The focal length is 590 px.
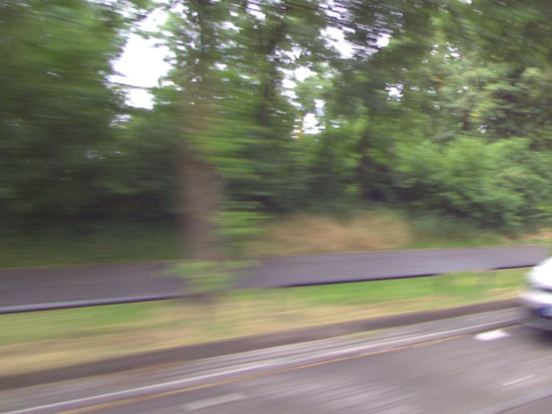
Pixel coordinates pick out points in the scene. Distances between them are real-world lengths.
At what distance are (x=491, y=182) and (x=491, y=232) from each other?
5.24ft

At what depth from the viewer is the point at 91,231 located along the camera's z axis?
12267mm

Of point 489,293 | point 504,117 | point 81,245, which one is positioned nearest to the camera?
point 489,293

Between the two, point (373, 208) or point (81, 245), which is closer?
point (81, 245)

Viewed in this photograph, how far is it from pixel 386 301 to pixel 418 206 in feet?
39.2

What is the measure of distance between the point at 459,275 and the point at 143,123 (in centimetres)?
684

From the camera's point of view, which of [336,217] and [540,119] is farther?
[540,119]

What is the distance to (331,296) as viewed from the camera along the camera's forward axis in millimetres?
7934

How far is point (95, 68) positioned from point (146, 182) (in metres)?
3.87

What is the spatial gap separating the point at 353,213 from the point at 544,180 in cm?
784

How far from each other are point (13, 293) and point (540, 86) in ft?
62.0

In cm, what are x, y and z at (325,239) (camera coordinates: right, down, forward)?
(120, 75, 1401)

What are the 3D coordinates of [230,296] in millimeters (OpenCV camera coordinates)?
(-535, 1092, 7586)

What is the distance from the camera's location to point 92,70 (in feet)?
46.8

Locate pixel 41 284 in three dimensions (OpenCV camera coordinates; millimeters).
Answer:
(-3253, 1056, 8919)

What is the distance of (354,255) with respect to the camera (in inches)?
517

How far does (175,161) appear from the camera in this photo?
15214mm

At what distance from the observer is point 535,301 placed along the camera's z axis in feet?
21.4

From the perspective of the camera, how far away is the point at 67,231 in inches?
459

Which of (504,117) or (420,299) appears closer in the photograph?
(420,299)

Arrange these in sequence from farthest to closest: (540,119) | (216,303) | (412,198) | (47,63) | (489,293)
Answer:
(540,119)
(412,198)
(47,63)
(489,293)
(216,303)

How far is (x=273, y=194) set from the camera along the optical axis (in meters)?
14.9

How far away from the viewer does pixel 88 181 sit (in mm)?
12839
